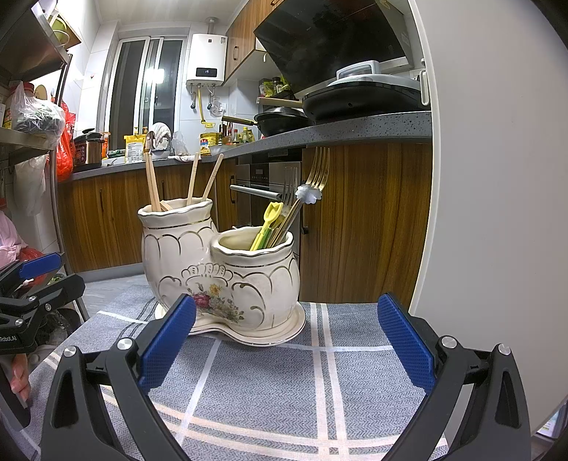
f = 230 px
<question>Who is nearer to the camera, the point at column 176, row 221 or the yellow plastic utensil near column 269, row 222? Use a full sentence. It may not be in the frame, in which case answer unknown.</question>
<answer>Of the point at column 176, row 221 and the yellow plastic utensil near column 269, row 222, the camera is closer to the point at column 176, row 221.</answer>
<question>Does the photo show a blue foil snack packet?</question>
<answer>no</answer>
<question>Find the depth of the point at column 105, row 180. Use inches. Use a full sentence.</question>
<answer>In camera coordinates, the point at column 105, row 180 has a depth of 44.0 in.</answer>
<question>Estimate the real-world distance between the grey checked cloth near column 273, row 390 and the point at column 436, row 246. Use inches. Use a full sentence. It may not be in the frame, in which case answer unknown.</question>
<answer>The real-world distance between the grey checked cloth near column 273, row 390 and the point at column 436, row 246 is approximately 9.1 in.</answer>
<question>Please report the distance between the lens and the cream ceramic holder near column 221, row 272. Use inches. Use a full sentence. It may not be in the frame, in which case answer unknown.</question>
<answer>In this image, the depth of the cream ceramic holder near column 221, row 272 is roughly 7.8 in.</answer>
